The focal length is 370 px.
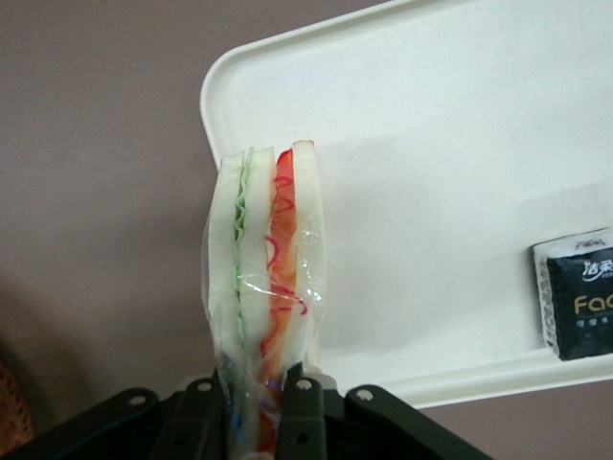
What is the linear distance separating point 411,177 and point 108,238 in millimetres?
220

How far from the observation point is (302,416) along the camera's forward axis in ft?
0.316

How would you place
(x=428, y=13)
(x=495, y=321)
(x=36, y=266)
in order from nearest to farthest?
1. (x=428, y=13)
2. (x=495, y=321)
3. (x=36, y=266)

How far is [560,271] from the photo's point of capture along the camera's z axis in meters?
0.228

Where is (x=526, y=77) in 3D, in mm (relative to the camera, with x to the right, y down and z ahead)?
(130, -94, 221)

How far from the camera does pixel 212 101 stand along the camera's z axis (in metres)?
0.238

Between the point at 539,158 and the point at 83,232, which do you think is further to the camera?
the point at 83,232

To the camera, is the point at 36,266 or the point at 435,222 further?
the point at 36,266

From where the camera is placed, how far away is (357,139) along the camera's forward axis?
0.779ft

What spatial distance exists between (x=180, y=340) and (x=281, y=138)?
0.572 feet

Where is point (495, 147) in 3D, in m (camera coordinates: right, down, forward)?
(0.117, -0.055, 0.232)

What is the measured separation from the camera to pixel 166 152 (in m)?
0.252

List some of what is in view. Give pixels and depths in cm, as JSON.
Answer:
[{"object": "sandwich", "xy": [266, 278], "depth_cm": 15.0}, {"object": "cream tray", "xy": [431, 173], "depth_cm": 24.0}]

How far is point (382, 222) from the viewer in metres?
0.251

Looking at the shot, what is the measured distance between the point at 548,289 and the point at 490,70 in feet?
0.469

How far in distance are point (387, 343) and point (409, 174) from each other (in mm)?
124

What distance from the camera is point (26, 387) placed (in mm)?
311

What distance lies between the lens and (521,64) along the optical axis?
0.719 ft
